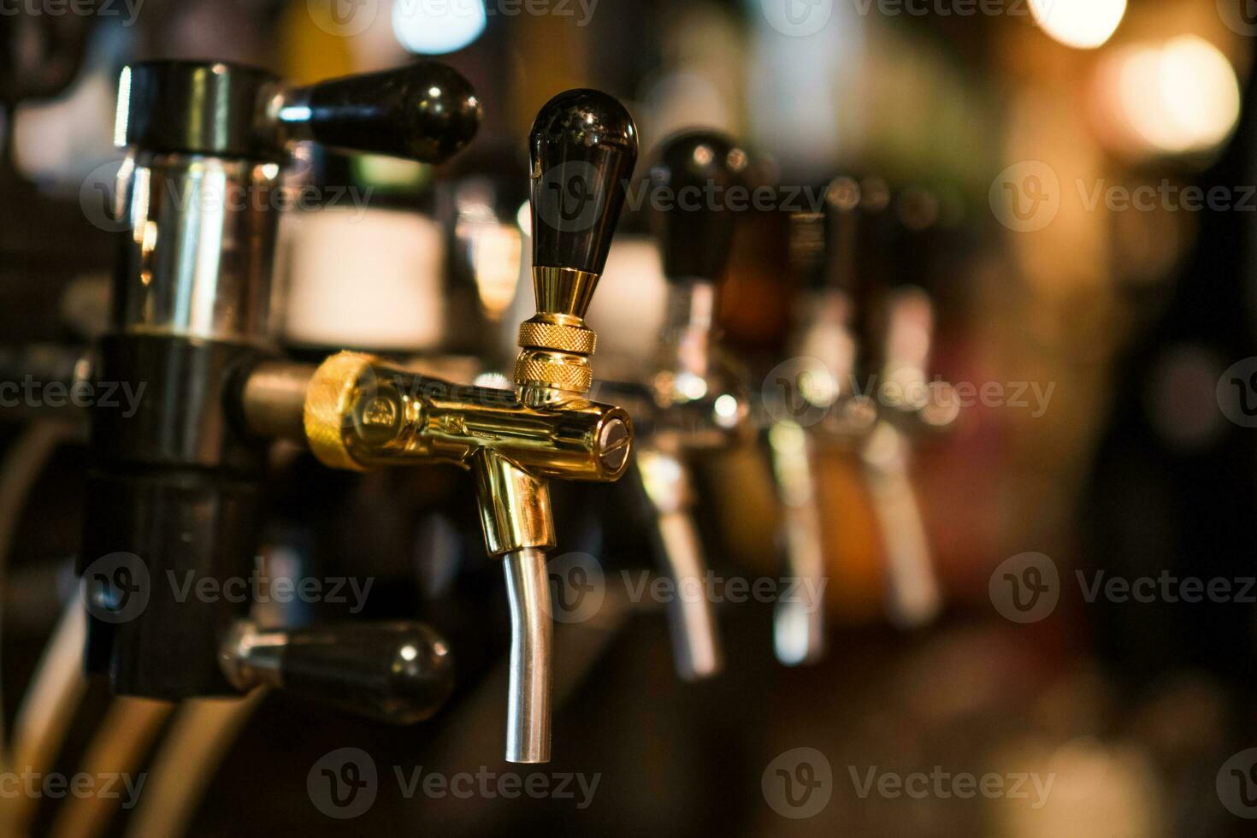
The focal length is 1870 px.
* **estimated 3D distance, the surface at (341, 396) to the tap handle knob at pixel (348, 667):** 3 inches.
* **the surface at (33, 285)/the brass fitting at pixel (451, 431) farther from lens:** The surface at (33, 285).
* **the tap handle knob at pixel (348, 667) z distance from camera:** 21 inches.
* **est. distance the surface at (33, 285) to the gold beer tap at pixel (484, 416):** 13 inches.
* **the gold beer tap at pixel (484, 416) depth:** 20 inches.
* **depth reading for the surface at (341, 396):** 21 inches.
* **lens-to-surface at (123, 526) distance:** 22 inches.
